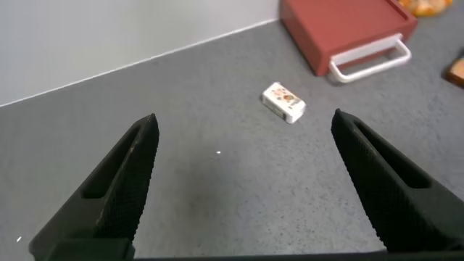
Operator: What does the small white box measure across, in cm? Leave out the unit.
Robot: 5.0
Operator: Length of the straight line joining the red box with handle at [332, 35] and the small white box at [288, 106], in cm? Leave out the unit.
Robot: 17.2
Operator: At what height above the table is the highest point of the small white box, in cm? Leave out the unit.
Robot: 4.1
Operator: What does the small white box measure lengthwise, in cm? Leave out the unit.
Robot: 8.4
